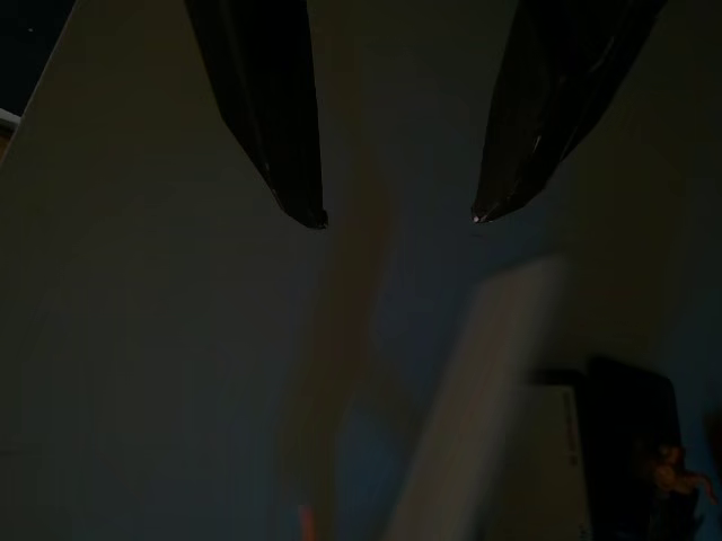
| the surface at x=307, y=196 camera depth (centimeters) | 9 |
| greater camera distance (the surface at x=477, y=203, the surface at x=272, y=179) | surface at x=477, y=203 |
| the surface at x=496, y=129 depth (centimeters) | 10 |
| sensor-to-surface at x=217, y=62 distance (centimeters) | 7 |
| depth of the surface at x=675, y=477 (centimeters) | 22 |
